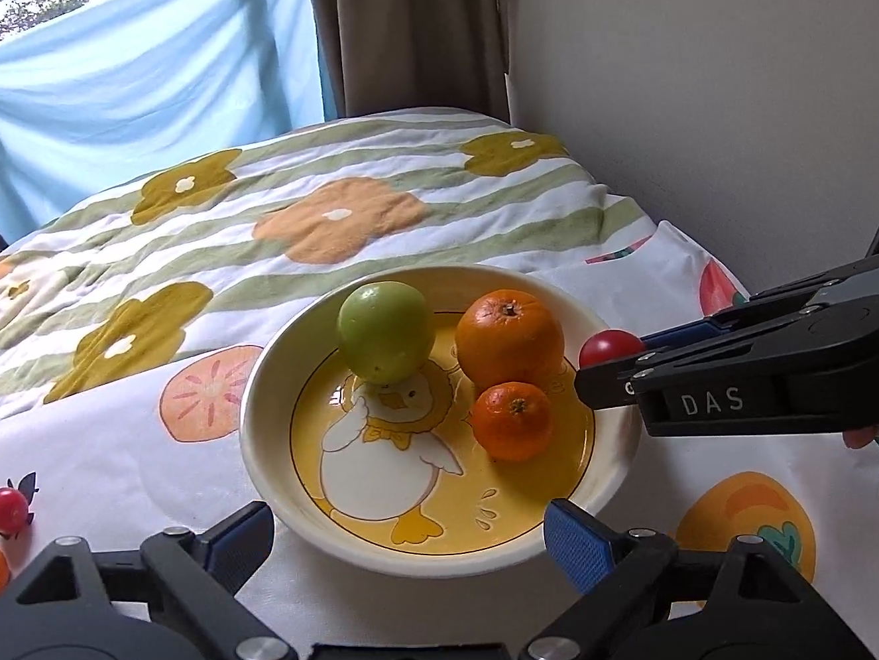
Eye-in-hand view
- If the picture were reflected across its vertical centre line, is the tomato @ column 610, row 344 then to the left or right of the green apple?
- left
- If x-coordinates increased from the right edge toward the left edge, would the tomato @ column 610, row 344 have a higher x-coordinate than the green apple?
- no
